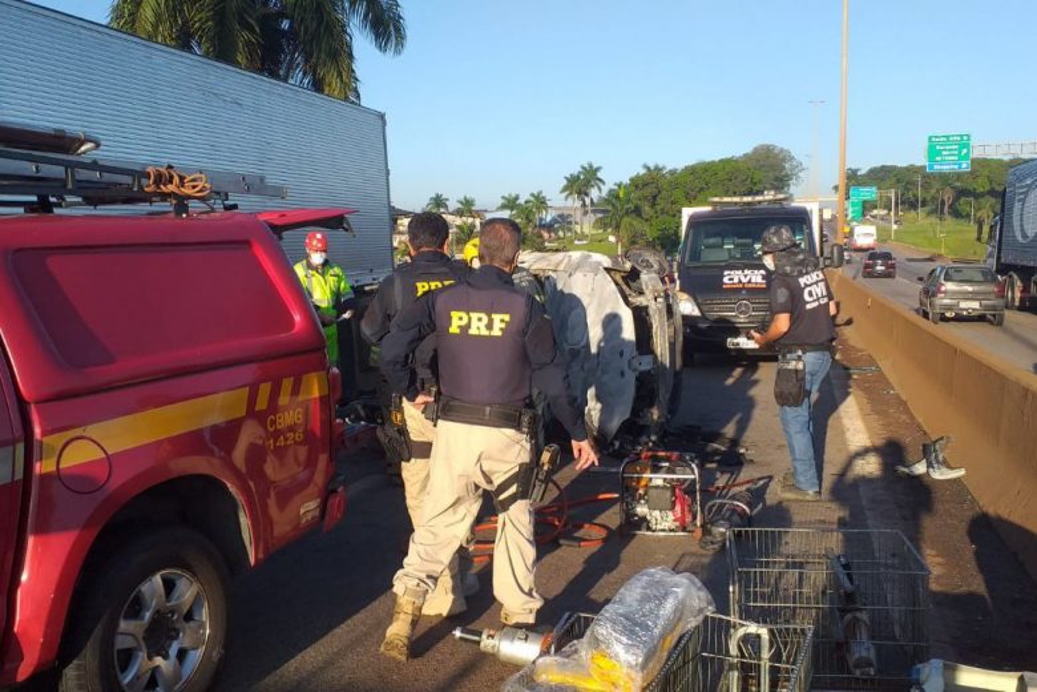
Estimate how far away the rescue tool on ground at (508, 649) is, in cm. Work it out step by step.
Opposite edges: (451, 633), (549, 648)
True size: about 37.5 cm
Size in the image = sqrt((549 - 451)^2 + (648 - 633)^2) = 99 px
Focal length: about 930 px
Distance from the camera = focal length * true size / size in the image = 930 * 37.5 / 99 = 352.3 cm
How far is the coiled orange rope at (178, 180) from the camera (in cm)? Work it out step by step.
Opposite edges: (147, 178), (213, 188)
True size: about 30.6 cm
Size in the image = sqrt((213 - 147)^2 + (188 - 178)^2) = 67 px
Distance from the camera = focal length * true size / size in the image = 930 * 30.6 / 67 = 424.7 cm
